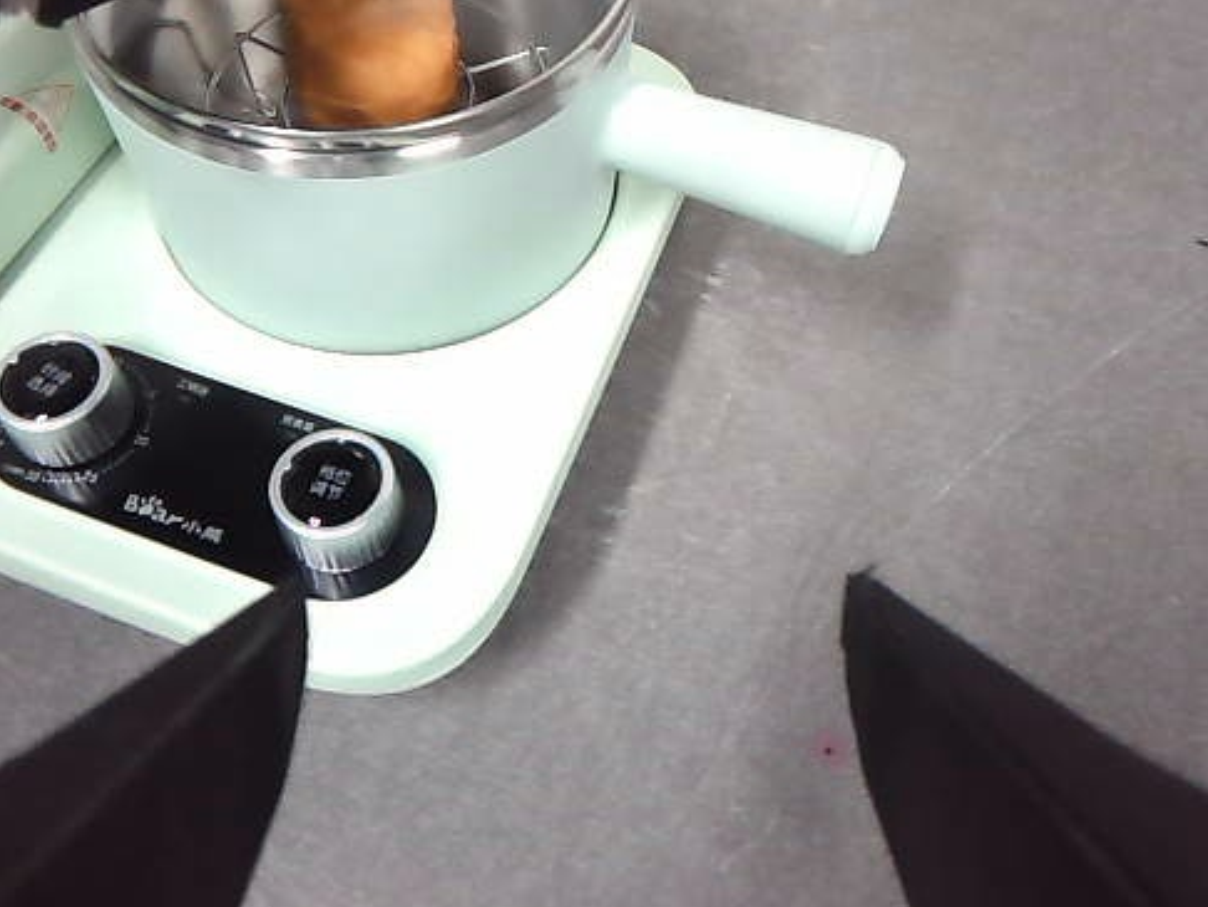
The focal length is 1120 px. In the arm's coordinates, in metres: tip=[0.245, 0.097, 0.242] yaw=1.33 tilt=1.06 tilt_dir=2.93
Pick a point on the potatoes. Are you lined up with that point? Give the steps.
Potatoes: pixel (364, 28)
Going straight down, the gripper lands: below the picture
Gap right in the picture ≈ -0.059 m
Gap up in the picture ≈ 0.203 m
Picture right, in the arm's axes = (cos(yaw), sin(yaw)) = (cos(1.33), sin(1.33)) = (0.238, 0.971)
Picture up, in the arm's axes = (-sin(yaw), cos(yaw)) = (-0.971, 0.238)
Move = gap right · picture right + gap up · picture up = -0.059 · (0.238, 0.971) + 0.203 · (-0.971, 0.238) = (-0.211, -0.009) m
New position = tip + move = (0.245, 0.097) + (-0.211, -0.009) = (0.034, 0.088) m
Length of the move = √((-0.211)² + (-0.009)²) = 0.211 m
Lined up (within 0.02 m)? 0.211 ≥ 0.02, so no
